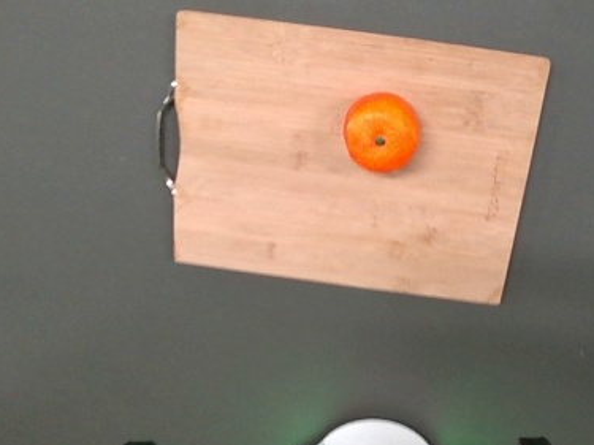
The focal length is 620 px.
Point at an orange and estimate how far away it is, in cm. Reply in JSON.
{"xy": [382, 122], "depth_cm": 50.5}
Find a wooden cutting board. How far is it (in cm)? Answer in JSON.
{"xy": [273, 200], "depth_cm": 58.9}
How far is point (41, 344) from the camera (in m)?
0.665
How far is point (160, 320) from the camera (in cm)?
64.8
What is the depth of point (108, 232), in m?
0.618
